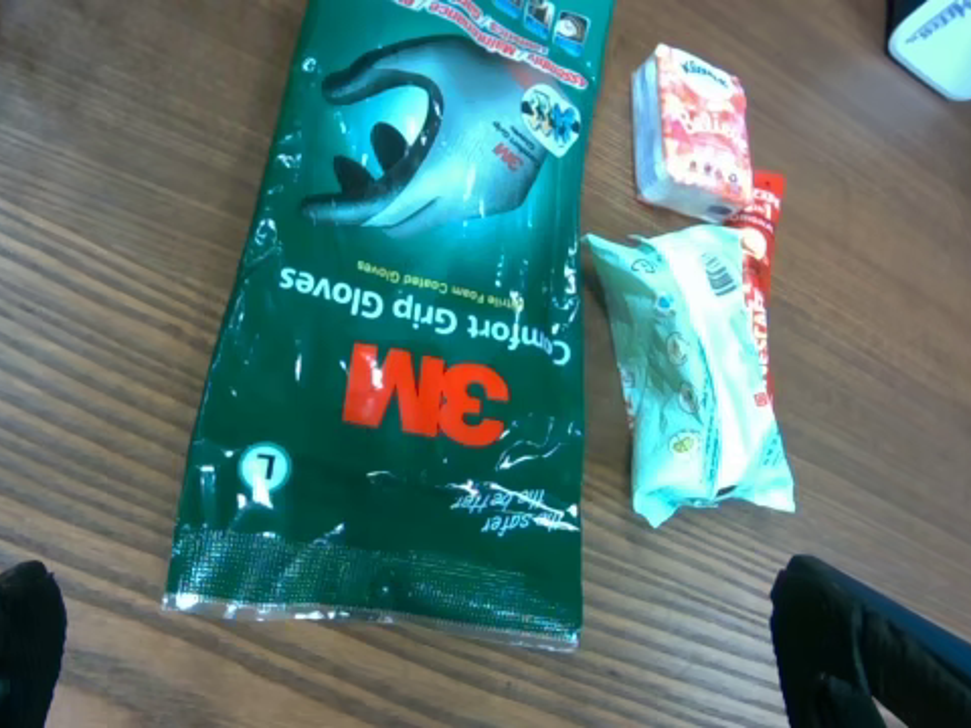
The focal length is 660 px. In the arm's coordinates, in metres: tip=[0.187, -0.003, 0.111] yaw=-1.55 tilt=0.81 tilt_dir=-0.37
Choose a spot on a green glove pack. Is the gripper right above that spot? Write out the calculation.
Green glove pack: pixel (379, 502)
Going straight down, the gripper lands at: (283, 570)
Gap right in the picture ≈ 0.028 m
Gap up in the picture ≈ 0.021 m
Picture right, in the arm's axes = (cos(yaw), sin(yaw)) = (cos(-1.55), sin(-1.55)) = (0.021, -1.000)
Picture up, in the arm's axes = (-sin(yaw), cos(yaw)) = (1.000, 0.021)
Move = gap right × picture right + gap up × picture up = 0.028 × (0.021, -1.000) + 0.021 × (1.000, 0.021) = (0.022, -0.028) m
Target = tip + move = (0.187, -0.003) + (0.022, -0.028) = (0.209, -0.031) m
Length of the move = √(0.022² + (-0.028)²) = 0.036 m
Lined up (within 0.02 m)? 0.036 ≥ 0.02, so no
